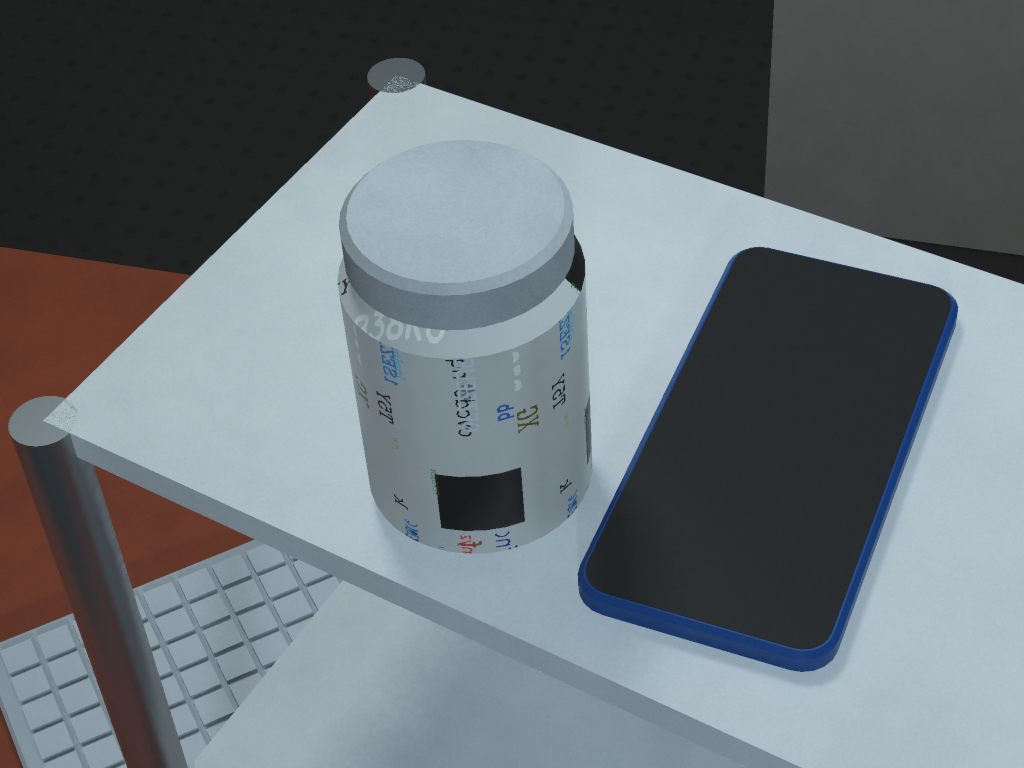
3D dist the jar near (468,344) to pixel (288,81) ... 90 inches
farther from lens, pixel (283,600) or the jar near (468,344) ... pixel (283,600)
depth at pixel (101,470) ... 43 inches
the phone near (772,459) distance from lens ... 20 inches
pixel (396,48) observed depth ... 107 inches
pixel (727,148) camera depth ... 100 inches
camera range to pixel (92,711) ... 38 inches
